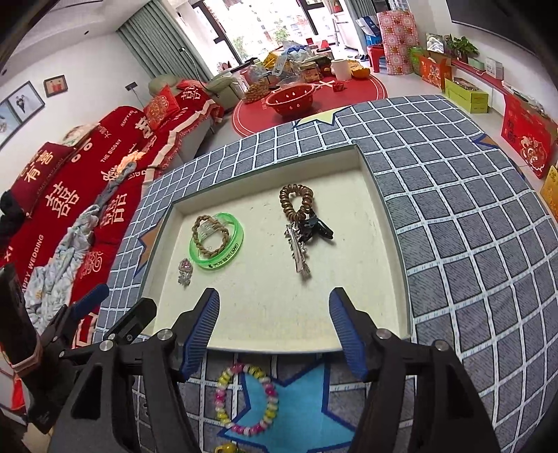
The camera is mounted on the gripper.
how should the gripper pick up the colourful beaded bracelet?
pinch it gently on one side of the ring and lift slowly so the beads don't get strained.
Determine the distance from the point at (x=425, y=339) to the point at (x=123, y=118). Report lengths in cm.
247.2 centimetres
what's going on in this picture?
a black two-fingered gripper is held over a shallow cream tray of bangles and small accessories on a grey tiled surface, with a red patterned sofa and a cluttered round red table behind.
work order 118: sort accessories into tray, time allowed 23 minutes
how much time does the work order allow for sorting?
23 minutes
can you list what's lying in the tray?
green bangles, brown beaded bracelets, a black clip, silver ornaments
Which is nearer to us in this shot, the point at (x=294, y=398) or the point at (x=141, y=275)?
The point at (x=294, y=398)
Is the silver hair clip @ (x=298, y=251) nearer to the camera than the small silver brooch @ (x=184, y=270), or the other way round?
The silver hair clip
